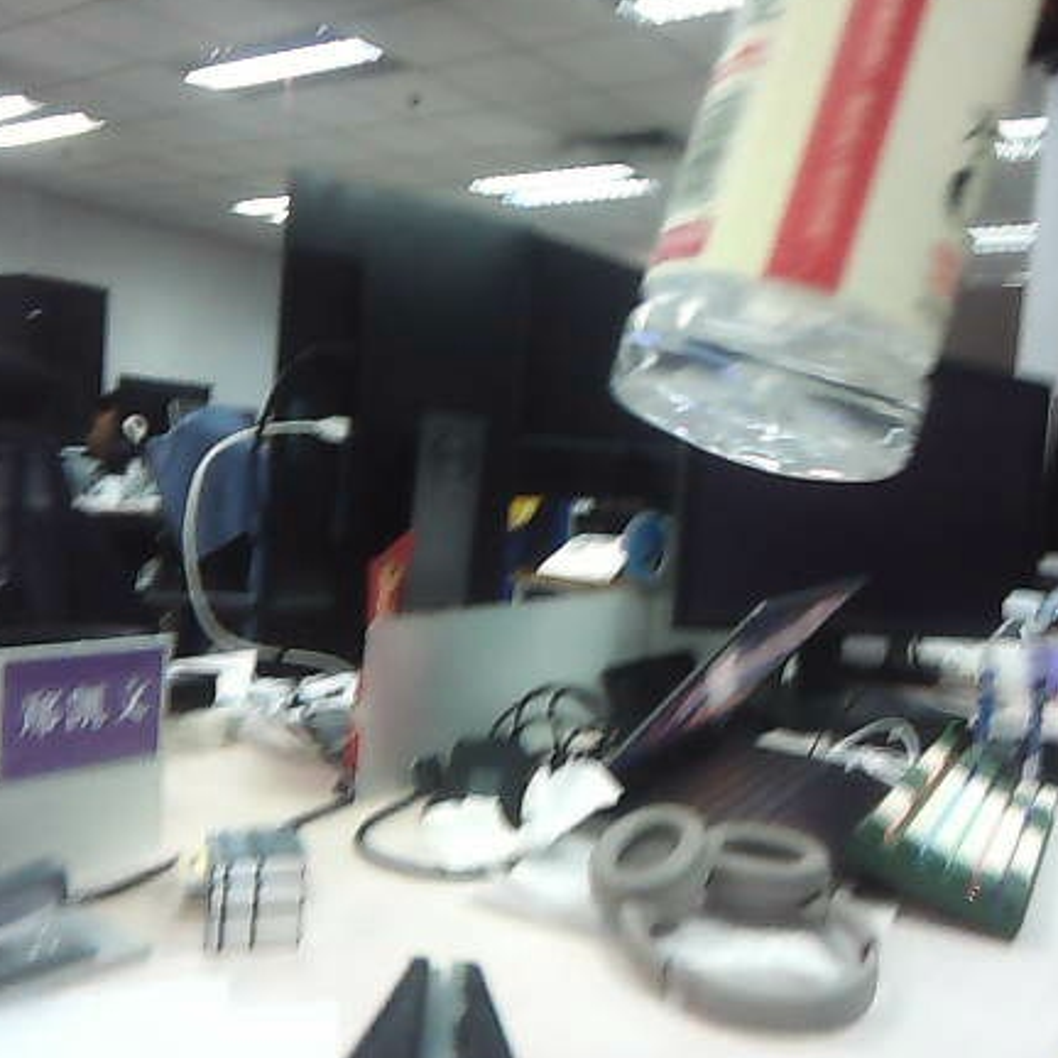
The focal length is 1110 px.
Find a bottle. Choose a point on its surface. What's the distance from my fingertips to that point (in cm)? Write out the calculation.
Where the fingertips would meet: at (443, 979), depth ≈ 9.5 cm
Bottle: at (780, 346), depth ≈ 21.2 cm
Forward = object depth - fingertip depth = 21.2 - 9.5 = 11.7 cm
Right of the fingertips ≈ 5.3 cm
Down from the fingertips ≈ -7.4 cm
Total distance = √(forward² + right² + down²) = √(11.7² + 5.3² + (-7.4)²) = 14.8 cm
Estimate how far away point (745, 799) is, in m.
0.996
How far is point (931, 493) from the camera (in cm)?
143.7
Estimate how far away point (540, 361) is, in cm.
129.4
